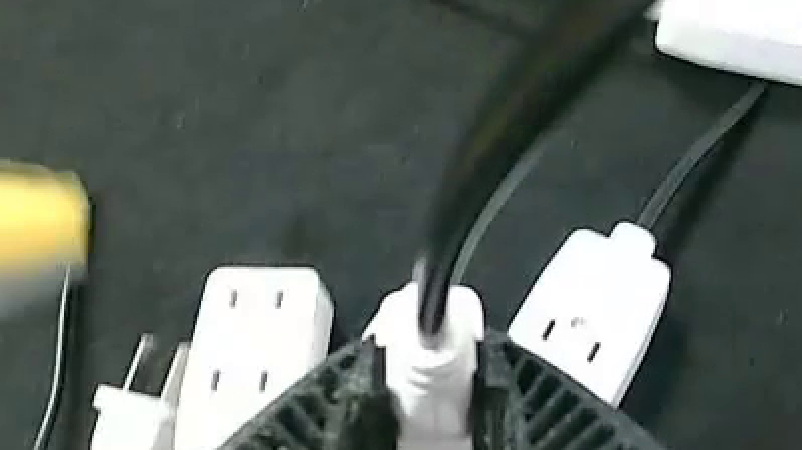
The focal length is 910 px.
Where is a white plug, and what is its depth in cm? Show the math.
Position in the image: (589, 314)
Endpoints: (545, 269), (655, 332)
Apparent size = sqrt((655 - 545)**2 + (332 - 269)**2) = 127 px
Real size ~ 3.1 cm
Depth = focal length * real size / apparent size = 910 * 3.1 / 127 = 22.2 cm
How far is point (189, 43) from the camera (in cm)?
30.1
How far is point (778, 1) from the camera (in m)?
0.255
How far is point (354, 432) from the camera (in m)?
0.113
